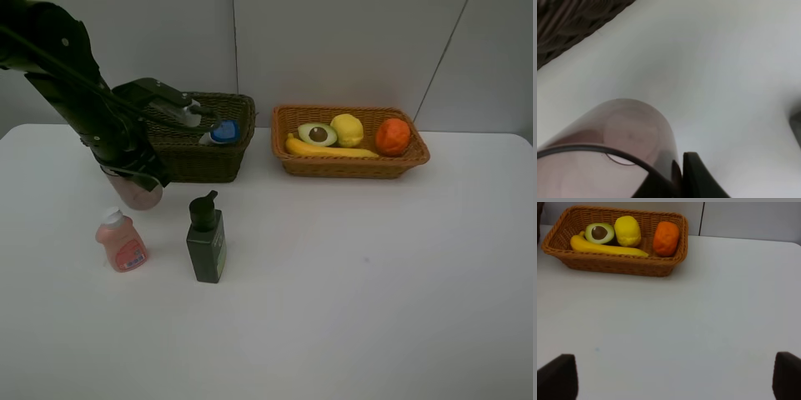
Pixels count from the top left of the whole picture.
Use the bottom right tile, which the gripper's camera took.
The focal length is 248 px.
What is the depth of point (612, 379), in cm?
39.1
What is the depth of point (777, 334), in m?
0.464
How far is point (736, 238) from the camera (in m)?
0.680
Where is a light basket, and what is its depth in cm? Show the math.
Location: (615, 265)
Endpoints: (546, 235), (687, 246)
Span in pixels = sqrt((687 - 546)**2 + (246 - 235)**2) = 141 px
True span ~ 29.5 cm
Distance from the camera = focal length * true span / span in pixels = 248 * 29.5 / 141 = 51.9 cm
